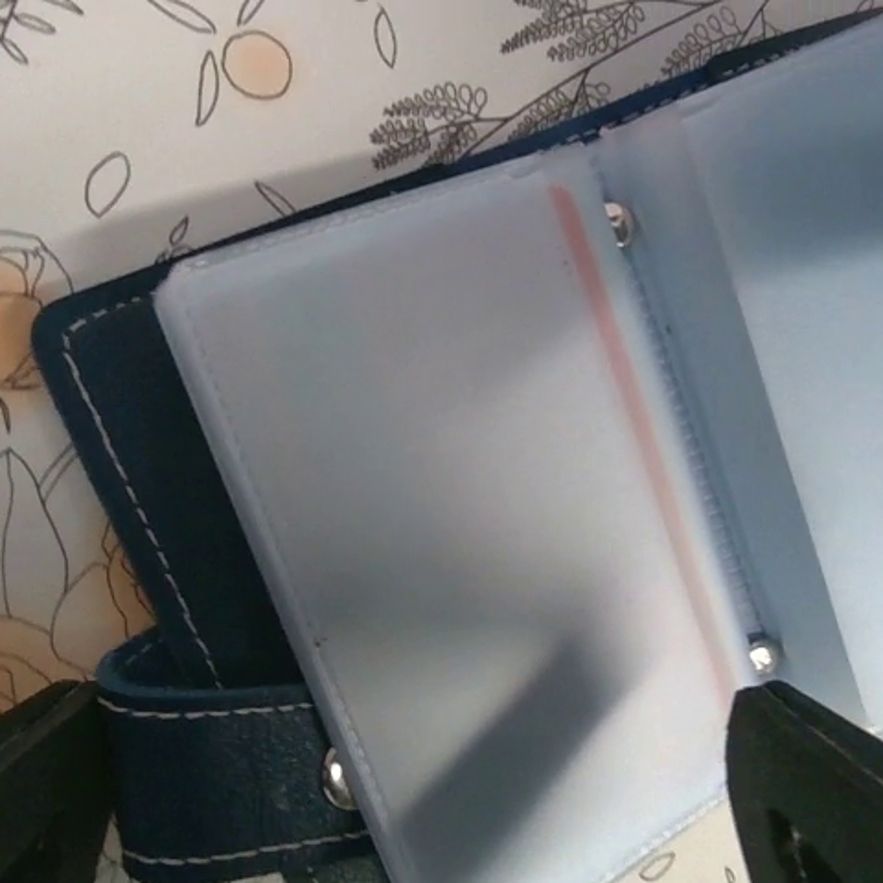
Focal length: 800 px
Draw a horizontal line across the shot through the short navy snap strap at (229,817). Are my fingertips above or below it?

Above

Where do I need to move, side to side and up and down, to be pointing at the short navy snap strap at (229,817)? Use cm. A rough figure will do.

Left: 2 centimetres; down: 1 centimetre

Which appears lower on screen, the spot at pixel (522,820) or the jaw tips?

The spot at pixel (522,820)

